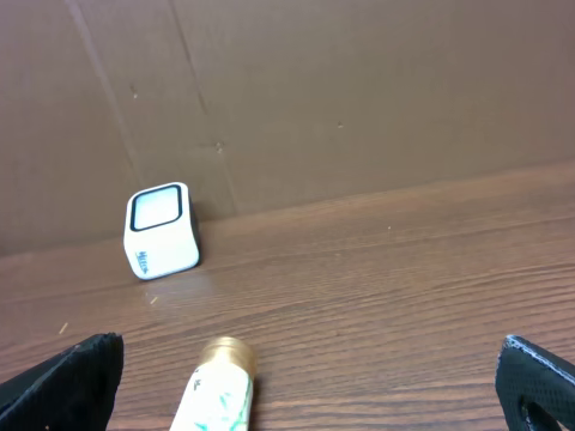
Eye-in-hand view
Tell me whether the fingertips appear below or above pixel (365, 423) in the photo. above
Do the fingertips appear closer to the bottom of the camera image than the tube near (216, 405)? no
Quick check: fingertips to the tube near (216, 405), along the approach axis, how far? about 11.4 cm
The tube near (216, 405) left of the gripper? yes
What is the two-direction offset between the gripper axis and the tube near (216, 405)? left: 6.3 cm / down: 15.8 cm
